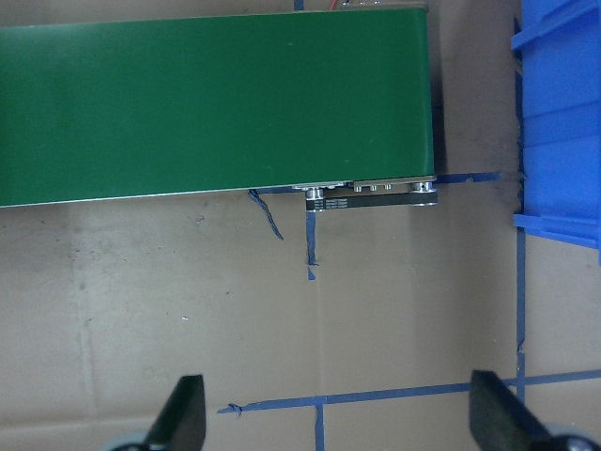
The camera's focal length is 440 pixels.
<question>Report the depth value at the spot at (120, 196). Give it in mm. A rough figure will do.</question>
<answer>387</answer>
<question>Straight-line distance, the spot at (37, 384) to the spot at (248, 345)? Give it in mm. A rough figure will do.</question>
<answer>229</answer>
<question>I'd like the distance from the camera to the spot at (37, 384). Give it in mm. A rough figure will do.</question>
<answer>467</answer>
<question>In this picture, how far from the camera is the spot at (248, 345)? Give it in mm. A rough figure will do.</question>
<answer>482</answer>
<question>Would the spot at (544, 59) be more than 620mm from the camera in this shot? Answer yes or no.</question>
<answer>no</answer>
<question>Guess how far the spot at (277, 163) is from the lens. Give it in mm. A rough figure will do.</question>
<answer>396</answer>
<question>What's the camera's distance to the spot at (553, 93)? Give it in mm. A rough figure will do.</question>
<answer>422</answer>
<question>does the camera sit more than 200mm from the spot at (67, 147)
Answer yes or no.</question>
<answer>yes</answer>
